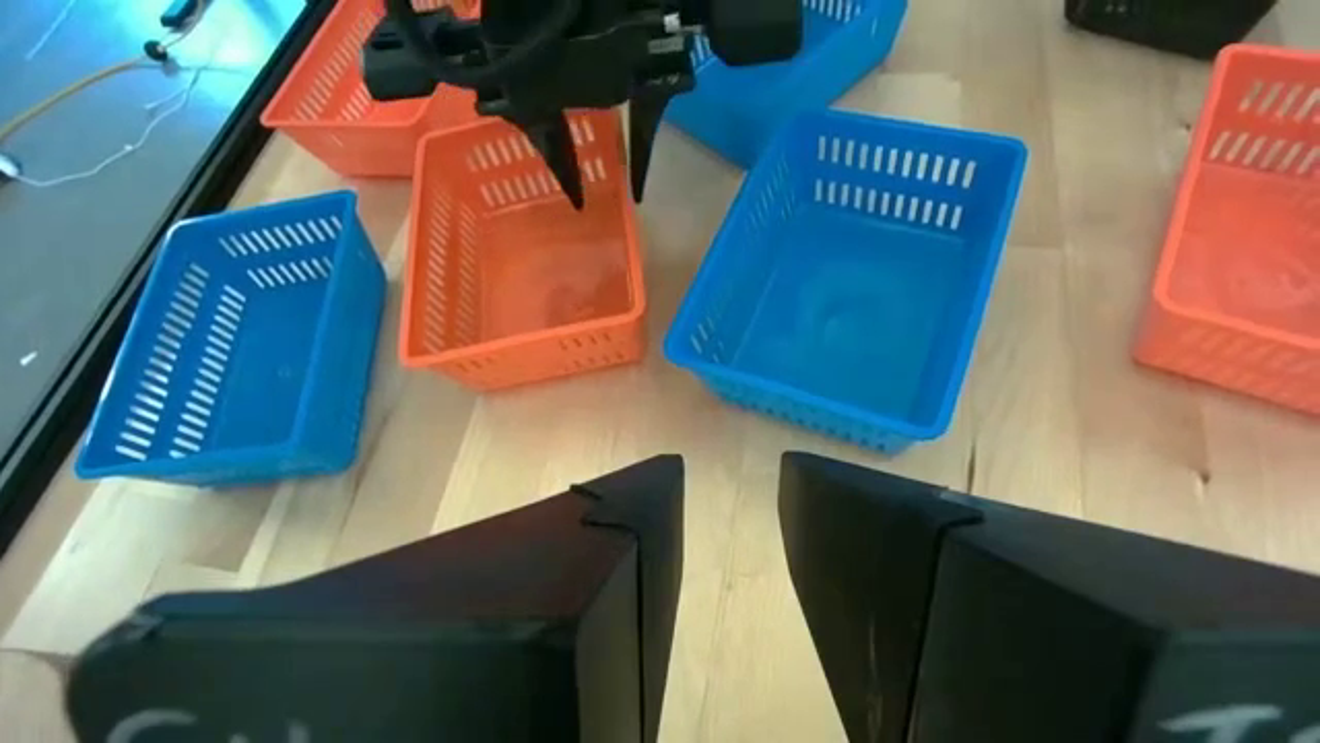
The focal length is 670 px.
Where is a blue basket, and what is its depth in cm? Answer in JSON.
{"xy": [846, 279], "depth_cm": 35.3}
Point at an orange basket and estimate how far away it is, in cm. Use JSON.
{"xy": [516, 269], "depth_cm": 39.6}
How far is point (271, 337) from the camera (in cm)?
39.8
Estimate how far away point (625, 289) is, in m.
0.37
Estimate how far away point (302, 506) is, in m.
0.34
